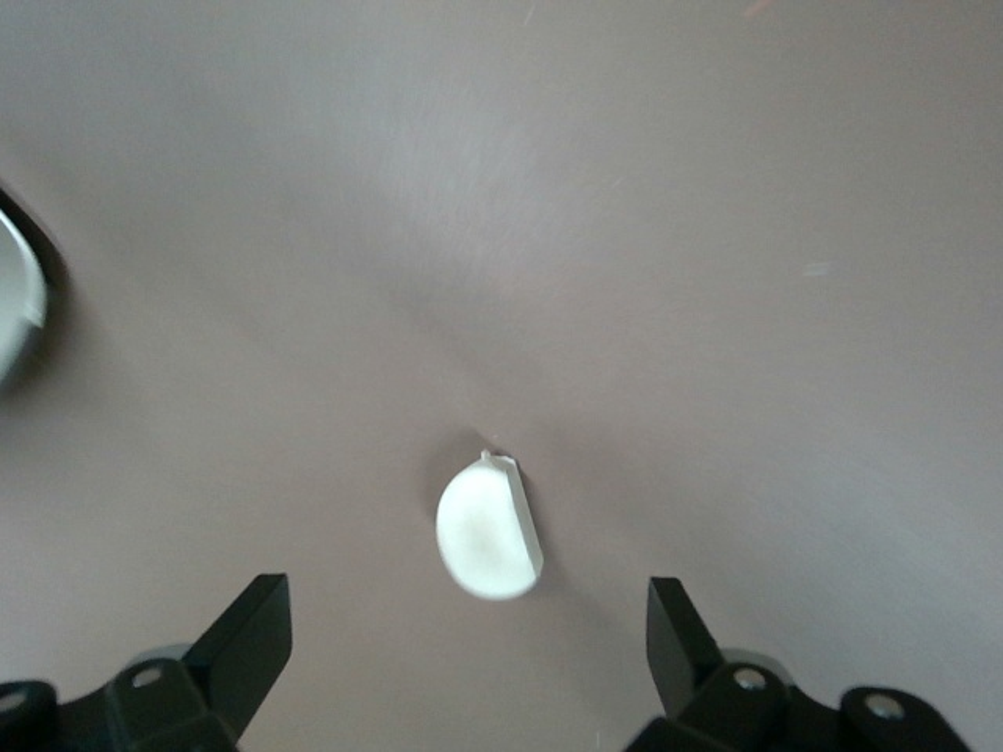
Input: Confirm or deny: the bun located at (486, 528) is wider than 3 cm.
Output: Yes
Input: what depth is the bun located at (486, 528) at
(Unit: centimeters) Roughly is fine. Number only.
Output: 28
